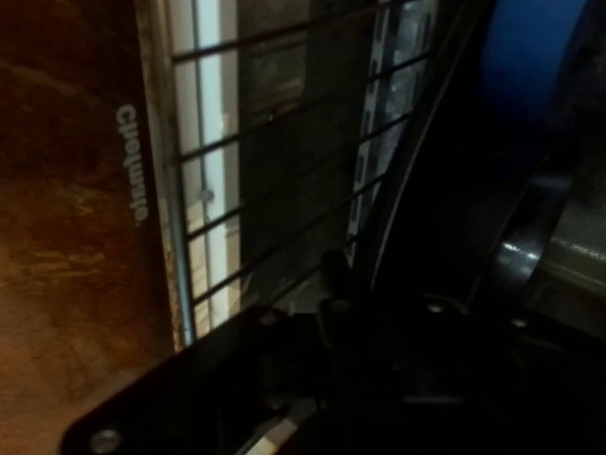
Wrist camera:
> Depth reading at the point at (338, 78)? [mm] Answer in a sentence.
It's roughly 215 mm from the lens.
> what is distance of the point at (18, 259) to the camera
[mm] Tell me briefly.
154 mm from the camera.
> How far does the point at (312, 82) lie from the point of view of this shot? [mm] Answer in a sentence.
It's roughly 203 mm from the lens.
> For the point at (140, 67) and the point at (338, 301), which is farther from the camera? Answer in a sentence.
The point at (140, 67) is the farther one.
